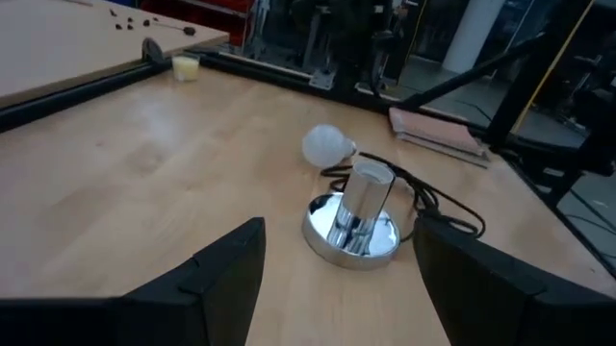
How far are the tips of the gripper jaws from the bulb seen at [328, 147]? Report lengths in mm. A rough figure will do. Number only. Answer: 306
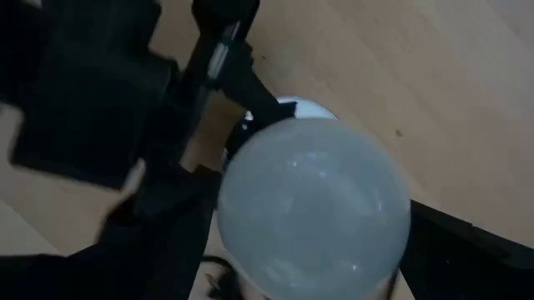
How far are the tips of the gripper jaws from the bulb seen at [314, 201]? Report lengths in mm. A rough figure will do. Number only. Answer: 33
